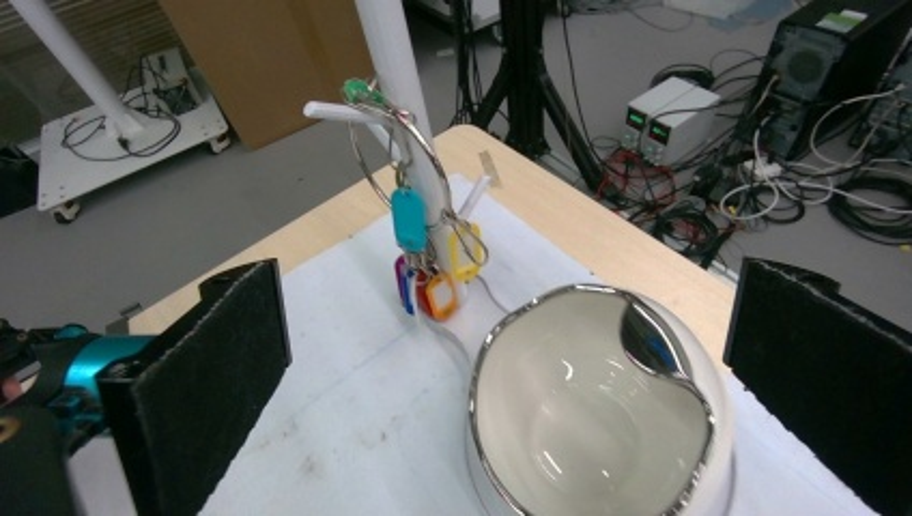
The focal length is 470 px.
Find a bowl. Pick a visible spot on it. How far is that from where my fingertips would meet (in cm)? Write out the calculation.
Where the fingertips would meet: at (493, 284), depth ≈ 11.2 cm
Bowl: at (599, 435), depth ≈ 28.2 cm
Ahead = object depth - fingertip depth = 28.2 - 11.2 = 17.0 cm
Right of the fingertips ≈ 7.8 cm
Down from the fingertips ≈ 10.2 cm
Total distance = √(ahead² + right² + down²) = √(17.0² + 7.8² + 10.2²) = 21.3 cm
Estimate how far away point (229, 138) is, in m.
1.750
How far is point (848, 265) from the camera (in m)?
1.094
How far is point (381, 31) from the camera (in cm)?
20.4
